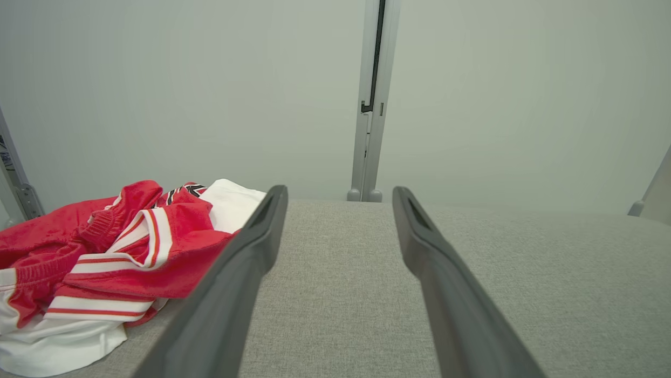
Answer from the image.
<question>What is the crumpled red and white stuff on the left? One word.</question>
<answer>Clothing</answer>
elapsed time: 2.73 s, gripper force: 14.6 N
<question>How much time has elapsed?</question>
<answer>The elapsed time is 2.73 s.</answer>
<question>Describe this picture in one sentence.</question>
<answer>Two grey gripper fingers reach over a grey fabric-like surface with a crumpled pile of red and white clothing on the left and pale panels behind.</answer>
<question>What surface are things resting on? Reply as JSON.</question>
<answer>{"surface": "grey fabric-like surface"}</answer>
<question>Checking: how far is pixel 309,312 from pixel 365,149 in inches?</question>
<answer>22.2</answer>
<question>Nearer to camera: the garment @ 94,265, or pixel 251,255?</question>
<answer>pixel 251,255</answer>
